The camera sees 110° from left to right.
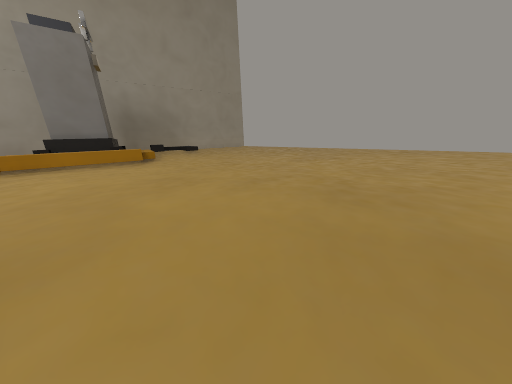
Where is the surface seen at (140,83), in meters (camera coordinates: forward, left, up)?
(2.992, 1.919, 1.803)

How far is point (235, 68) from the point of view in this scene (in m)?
3.77

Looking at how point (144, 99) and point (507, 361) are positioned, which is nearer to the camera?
point (507, 361)

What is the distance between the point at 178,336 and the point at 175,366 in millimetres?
22

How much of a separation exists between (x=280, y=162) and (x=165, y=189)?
2.565ft

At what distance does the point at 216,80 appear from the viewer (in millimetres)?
3621

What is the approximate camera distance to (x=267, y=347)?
14.2cm

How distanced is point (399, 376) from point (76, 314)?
0.28 meters

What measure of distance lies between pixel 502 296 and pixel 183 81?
411.4 cm

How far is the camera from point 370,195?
489 mm

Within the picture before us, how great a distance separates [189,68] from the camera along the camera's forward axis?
3323 millimetres

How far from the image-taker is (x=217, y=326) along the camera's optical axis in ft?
0.52

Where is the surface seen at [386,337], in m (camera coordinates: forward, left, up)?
(0.146, -0.106, -0.118)

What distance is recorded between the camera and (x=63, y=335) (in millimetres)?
157

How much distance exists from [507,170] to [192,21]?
4.39 metres

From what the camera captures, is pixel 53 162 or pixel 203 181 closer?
pixel 203 181

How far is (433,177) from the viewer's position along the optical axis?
659mm

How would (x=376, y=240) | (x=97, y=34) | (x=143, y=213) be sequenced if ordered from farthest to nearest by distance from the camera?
(x=97, y=34) → (x=143, y=213) → (x=376, y=240)

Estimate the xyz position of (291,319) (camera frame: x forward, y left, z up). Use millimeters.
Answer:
(163, -32, -116)

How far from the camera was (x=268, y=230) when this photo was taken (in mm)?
323

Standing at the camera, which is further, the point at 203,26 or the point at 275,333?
the point at 203,26

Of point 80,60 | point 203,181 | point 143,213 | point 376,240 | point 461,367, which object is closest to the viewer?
point 461,367

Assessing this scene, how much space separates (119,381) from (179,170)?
1.00 m
